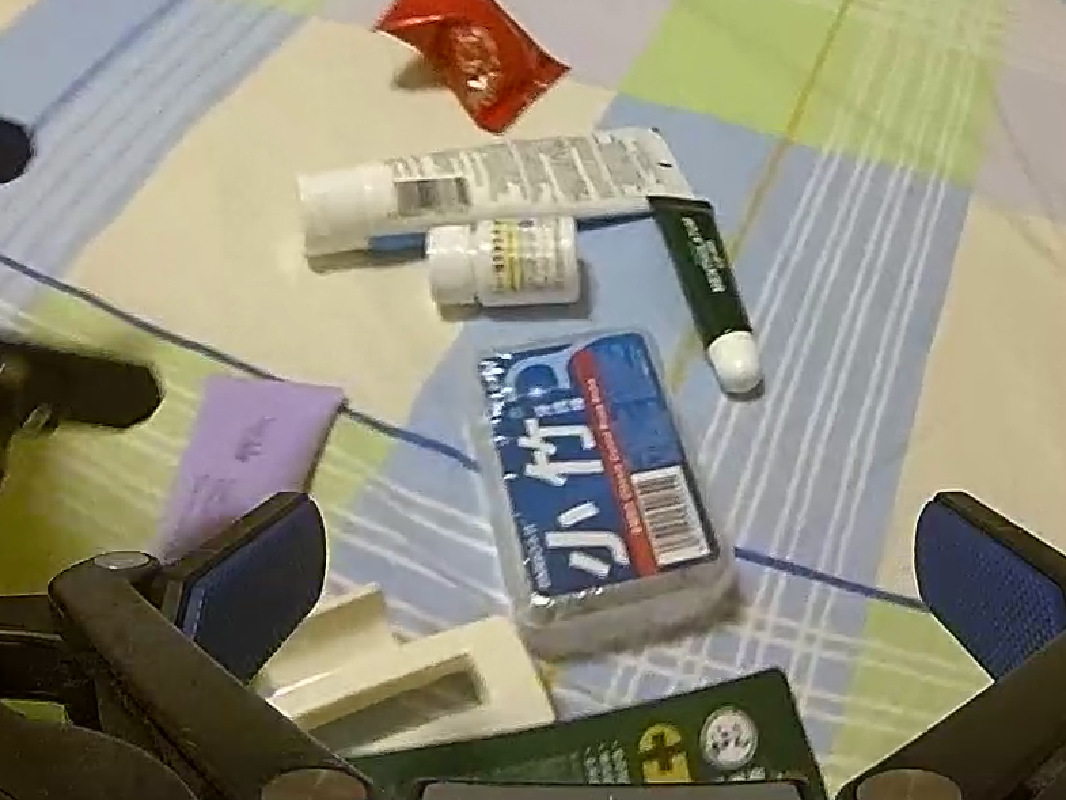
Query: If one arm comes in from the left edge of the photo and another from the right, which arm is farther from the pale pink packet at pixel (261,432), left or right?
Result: Right.
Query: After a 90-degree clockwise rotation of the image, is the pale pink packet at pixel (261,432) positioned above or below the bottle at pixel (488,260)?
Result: Above.
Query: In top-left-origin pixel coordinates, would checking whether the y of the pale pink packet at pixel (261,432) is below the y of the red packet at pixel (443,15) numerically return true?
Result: No.
